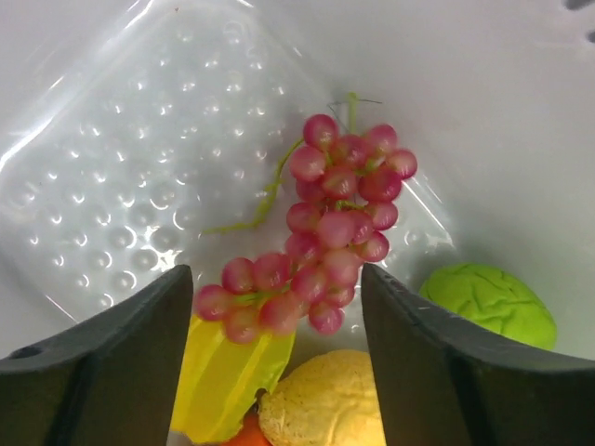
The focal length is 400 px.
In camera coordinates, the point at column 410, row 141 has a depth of 0.234 m.
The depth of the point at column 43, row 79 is 0.200 m.
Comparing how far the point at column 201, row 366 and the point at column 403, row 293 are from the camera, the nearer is the point at column 403, row 293.
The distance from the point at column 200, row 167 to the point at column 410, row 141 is 0.122 m.
